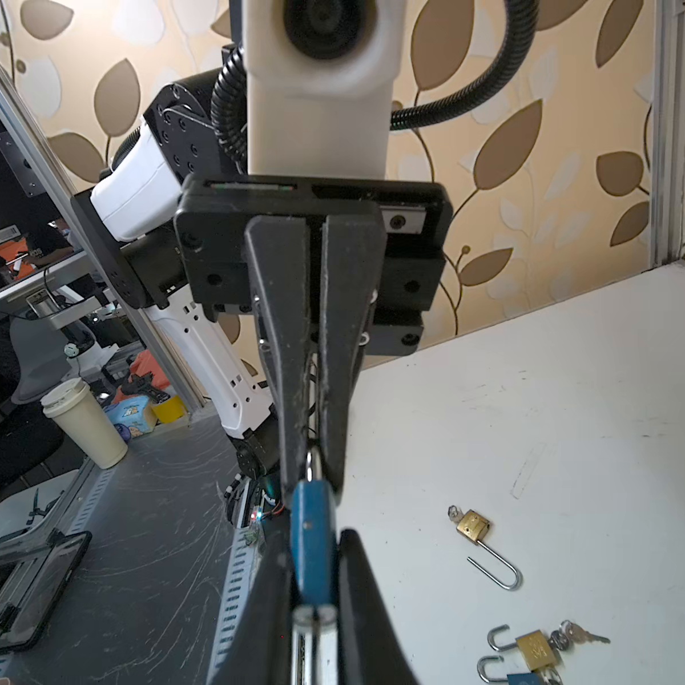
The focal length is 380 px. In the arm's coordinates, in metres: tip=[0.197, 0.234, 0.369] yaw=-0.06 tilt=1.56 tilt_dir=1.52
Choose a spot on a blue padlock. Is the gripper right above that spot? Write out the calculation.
Blue padlock: pixel (311, 551)
Spot straight below the gripper: (312, 551)
Gap right in the picture ≈ 0.003 m
Gap up in the picture ≈ -0.008 m
Picture right, in the arm's axes = (cos(yaw), sin(yaw)) = (cos(-0.06), sin(-0.06)) = (0.998, -0.060)
Picture up, in the arm's axes = (-sin(yaw), cos(yaw)) = (0.060, 0.998)
Move = gap right × picture right + gap up × picture up = 0.003 × (0.998, -0.060) + (-0.008) × (0.060, 0.998) = (0.003, -0.008) m
New position = tip + move = (0.197, 0.234) + (0.003, -0.008) = (0.200, 0.226) m
Length of the move = √(0.003² + (-0.008)²) = 0.009 m
Lined up (within 0.02 m)? 0.009 < 0.02, so yes
